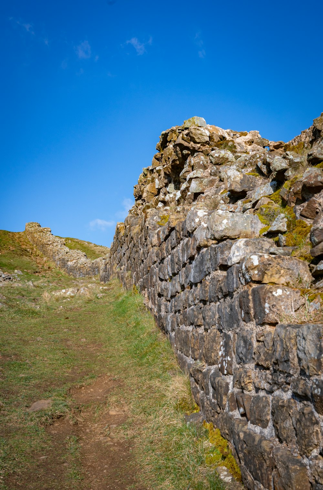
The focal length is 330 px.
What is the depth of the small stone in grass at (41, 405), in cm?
528.1
